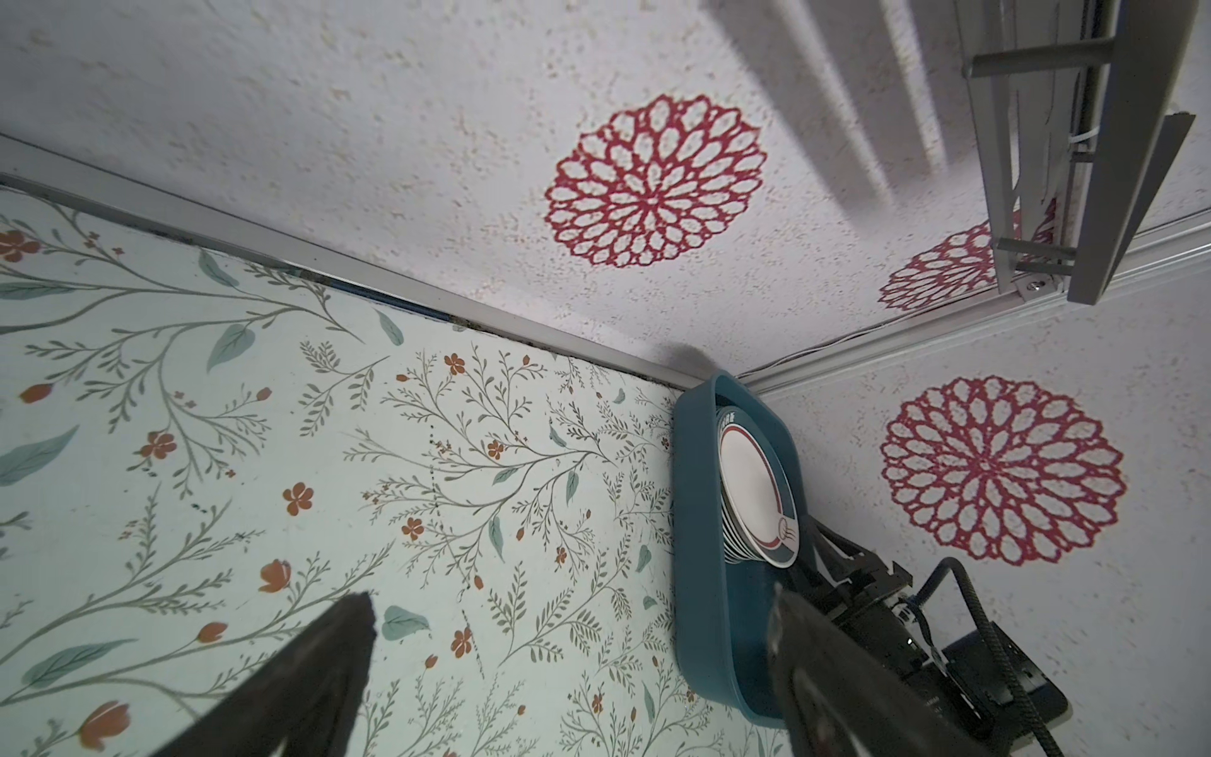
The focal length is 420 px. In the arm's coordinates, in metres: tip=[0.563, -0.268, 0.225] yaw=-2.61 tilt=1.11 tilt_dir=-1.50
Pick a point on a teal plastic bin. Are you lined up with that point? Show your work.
Teal plastic bin: at (721, 595)
Where the gripper would land if lowered vertically: (301, 613)
Offset right in the picture ≈ 0.338 m
Offset up in the picture ≈ 0.010 m
Picture right, in the arm's axes = (cos(yaw), sin(yaw)) = (cos(-2.61), sin(-2.61)) = (-0.862, -0.507)
Picture up, in the arm's axes = (-sin(yaw), cos(yaw)) = (0.507, -0.862)
Move = offset right · picture right + offset up · picture up = 0.338 · (-0.862, -0.507) + 0.010 · (0.507, -0.862) = (-0.286, -0.180) m
Target = tip + move = (0.563, -0.268) + (-0.286, -0.180) = (0.277, -0.448) m
Length of the move = √((-0.286)² + (-0.180)²) = 0.338 m
Lined up (within 0.02 m)? 0.338 ≥ 0.02, so no
